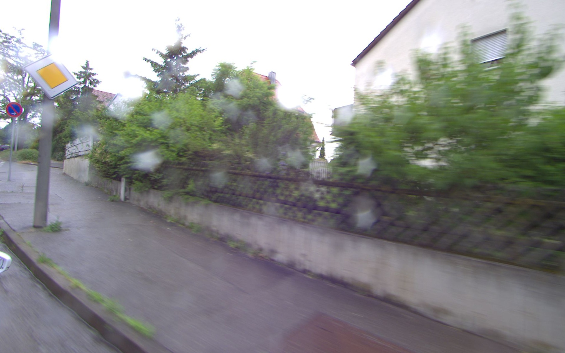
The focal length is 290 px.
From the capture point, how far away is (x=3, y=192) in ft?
29.5

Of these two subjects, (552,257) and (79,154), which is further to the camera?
(79,154)

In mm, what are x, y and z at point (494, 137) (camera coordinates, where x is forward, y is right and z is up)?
(3251, 2360, 507)

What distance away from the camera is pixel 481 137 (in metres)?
3.35

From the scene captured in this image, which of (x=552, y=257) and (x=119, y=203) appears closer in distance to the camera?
(x=552, y=257)

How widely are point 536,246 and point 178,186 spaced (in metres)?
6.63

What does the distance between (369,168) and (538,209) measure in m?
1.85

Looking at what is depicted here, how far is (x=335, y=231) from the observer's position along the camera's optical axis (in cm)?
432

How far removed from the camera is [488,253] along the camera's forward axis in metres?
3.59

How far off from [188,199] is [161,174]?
1848 millimetres

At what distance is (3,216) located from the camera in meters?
6.03

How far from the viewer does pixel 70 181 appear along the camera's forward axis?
13.8 m

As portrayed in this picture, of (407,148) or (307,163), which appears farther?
(307,163)

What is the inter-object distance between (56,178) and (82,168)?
94.6 inches

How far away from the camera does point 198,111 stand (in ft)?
33.5

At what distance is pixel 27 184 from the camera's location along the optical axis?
11212 mm

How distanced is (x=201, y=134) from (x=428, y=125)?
22.5ft

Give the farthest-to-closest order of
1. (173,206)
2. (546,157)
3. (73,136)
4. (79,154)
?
(73,136) → (79,154) → (173,206) → (546,157)

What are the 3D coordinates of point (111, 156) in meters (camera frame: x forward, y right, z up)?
(9.32, -5.54, 0.88)

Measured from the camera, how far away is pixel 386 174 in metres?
3.93

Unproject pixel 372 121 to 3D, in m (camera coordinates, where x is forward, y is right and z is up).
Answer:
(4.66, 1.42, 0.98)

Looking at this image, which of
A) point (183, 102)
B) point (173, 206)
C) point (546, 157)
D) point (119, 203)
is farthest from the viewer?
point (183, 102)

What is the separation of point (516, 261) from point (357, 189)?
1932 millimetres
